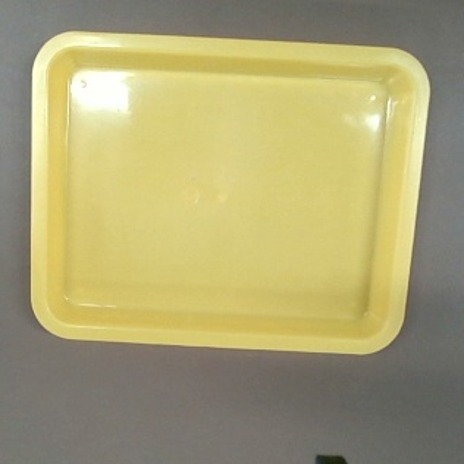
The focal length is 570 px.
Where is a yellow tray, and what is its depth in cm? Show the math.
Pixel: (226, 184)
Endpoints: (32, 183), (416, 203)
Apparent size = sqrt((416 - 32)^2 + (203 - 183)^2) = 385 px
Physical size ≈ 33.6 cm
Depth = focal length * physical size / apparent size = 570 * 33.6 / 385 = 49.7 cm
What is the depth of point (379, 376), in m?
0.543
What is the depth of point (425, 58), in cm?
49.3
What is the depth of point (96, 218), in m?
0.523
